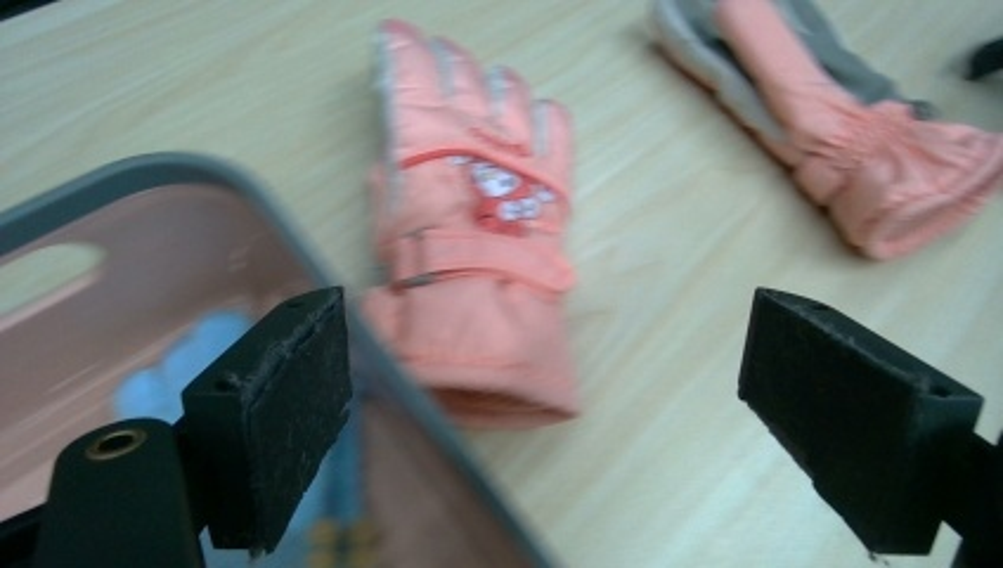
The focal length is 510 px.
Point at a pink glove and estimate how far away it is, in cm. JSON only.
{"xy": [471, 181], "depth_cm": 22.9}
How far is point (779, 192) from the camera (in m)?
0.294
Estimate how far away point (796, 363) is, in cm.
7.2
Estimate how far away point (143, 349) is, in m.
0.214
